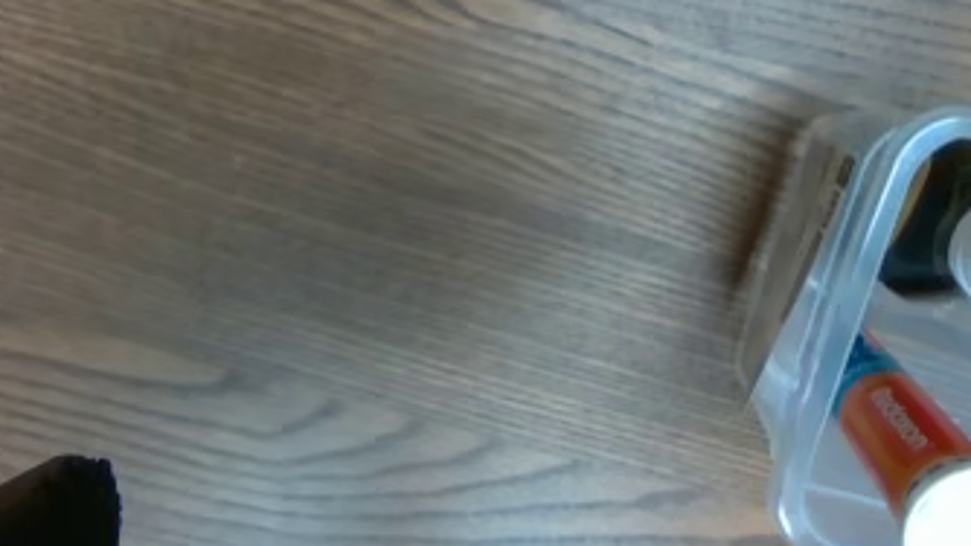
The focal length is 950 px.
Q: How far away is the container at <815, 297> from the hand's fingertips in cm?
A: Approximately 18.8 cm
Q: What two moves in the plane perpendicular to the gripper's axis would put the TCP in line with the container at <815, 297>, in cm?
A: Right by 7.2 cm / down by 7.6 cm
